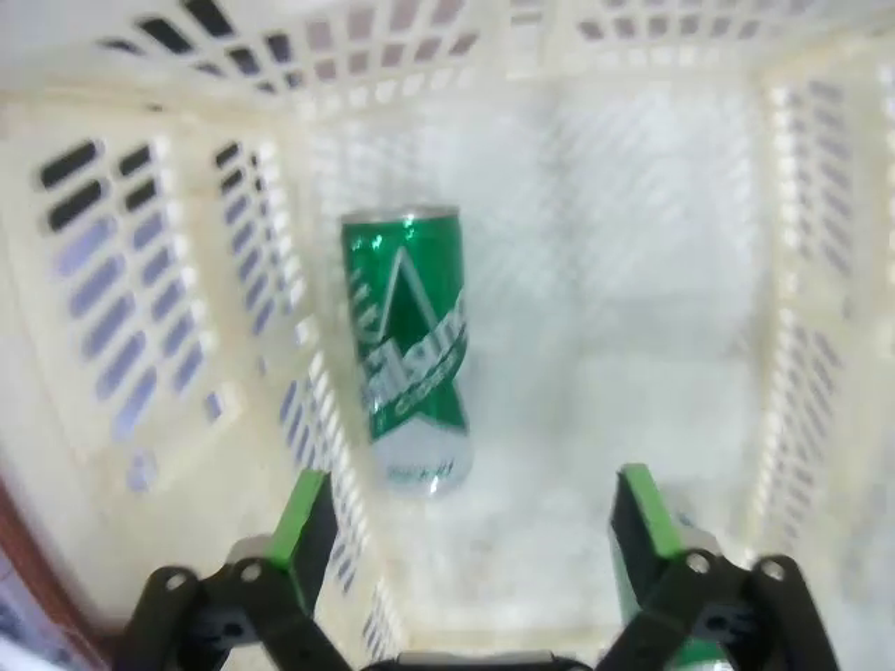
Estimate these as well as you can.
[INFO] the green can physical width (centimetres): 5
